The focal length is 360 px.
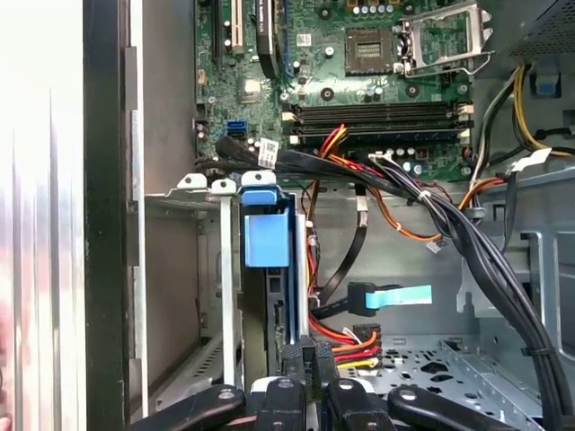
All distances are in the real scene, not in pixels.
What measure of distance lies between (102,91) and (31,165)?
0.811 ft

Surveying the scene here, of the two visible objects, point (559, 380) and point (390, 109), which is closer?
point (559, 380)

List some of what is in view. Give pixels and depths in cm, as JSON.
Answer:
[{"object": "flat blue plug", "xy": [388, 297], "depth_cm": 15.8}]

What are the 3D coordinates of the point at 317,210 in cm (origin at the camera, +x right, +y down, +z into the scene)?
(3.0, -0.8, 33.3)

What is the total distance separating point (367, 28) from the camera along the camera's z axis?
1.037 feet

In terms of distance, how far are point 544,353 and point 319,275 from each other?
180 mm

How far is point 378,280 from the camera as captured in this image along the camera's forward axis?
329 millimetres

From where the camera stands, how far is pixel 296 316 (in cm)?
18.8

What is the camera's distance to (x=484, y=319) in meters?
0.300

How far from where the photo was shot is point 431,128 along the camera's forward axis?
0.995 feet

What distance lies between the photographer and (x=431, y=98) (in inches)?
12.30

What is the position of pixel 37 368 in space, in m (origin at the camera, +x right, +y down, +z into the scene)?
(-0.246, 0.148, 0.349)

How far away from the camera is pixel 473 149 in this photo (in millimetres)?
313

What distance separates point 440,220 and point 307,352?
5.68 inches

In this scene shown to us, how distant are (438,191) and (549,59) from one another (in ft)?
0.444

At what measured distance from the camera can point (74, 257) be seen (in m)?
0.348

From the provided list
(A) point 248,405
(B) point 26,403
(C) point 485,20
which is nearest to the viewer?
(A) point 248,405

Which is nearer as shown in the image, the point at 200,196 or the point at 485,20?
the point at 200,196
